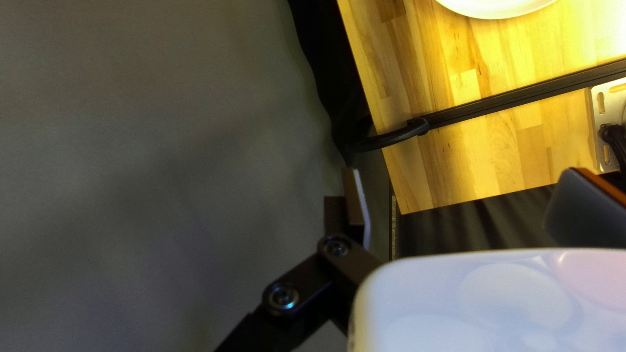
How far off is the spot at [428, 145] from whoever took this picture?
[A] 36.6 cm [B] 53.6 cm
B

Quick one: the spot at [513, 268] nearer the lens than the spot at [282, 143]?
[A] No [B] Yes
B

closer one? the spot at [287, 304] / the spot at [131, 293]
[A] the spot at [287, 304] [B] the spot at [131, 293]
A

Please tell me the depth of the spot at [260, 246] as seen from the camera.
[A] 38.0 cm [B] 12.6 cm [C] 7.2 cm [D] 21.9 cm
A

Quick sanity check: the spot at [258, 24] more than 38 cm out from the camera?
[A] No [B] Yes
B

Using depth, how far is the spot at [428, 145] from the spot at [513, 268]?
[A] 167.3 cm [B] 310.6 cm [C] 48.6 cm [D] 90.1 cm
C

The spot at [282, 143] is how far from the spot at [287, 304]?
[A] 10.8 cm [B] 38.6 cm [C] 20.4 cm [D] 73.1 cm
B

